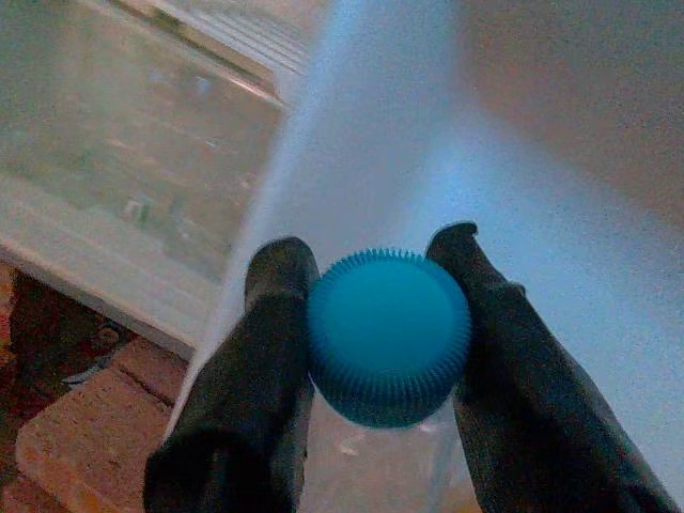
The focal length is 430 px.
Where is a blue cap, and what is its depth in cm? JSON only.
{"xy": [388, 312], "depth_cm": 7.4}
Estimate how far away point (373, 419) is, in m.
0.072
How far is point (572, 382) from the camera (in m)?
0.059
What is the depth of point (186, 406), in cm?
6.0
